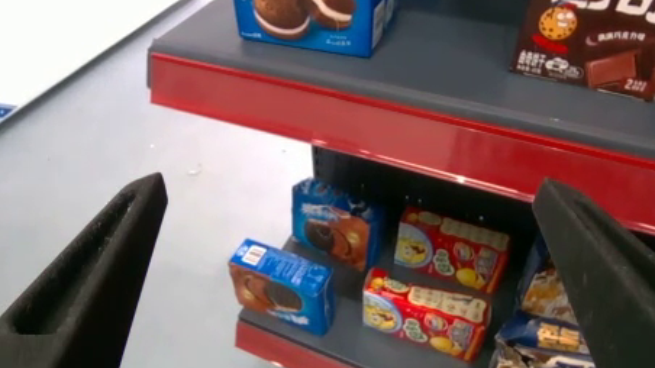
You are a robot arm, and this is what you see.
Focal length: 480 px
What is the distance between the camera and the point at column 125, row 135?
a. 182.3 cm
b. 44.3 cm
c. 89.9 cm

a

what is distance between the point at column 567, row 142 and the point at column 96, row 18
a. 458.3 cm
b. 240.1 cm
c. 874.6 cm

b

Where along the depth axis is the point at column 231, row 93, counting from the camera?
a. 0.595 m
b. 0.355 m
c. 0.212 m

b

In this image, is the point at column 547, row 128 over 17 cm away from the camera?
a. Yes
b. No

a

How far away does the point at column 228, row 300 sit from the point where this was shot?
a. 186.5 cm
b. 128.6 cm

b

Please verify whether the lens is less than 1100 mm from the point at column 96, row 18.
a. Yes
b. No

b

